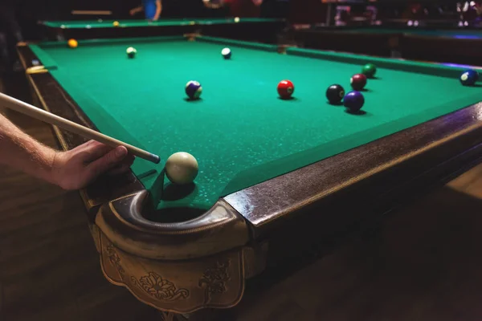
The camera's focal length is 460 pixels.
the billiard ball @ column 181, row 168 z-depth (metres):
0.860
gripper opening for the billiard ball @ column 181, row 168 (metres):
0.061
